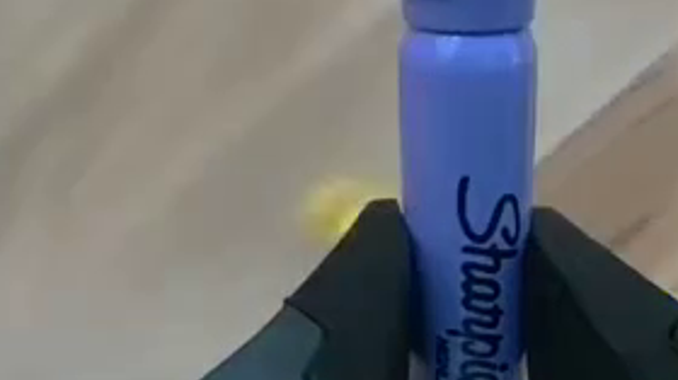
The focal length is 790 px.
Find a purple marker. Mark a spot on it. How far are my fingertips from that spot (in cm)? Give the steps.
Where the fingertips would meet: at (474, 251), depth ≈ 11.0 cm
Purple marker: at (470, 156), depth ≈ 8.2 cm
Ahead = object depth - fingertip depth = 8.2 - 11.0 = -2.8 cm
Right of the fingertips ≈ -0.3 cm
Down from the fingertips ≈ -1.5 cm
Straight-line distance = √(ahead² + right² + down²) = √((-2.8)² + (-0.3)² + (-1.5)²) = 3.2 cm
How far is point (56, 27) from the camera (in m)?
0.14
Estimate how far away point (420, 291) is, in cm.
8.8
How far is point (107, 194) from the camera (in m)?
0.14
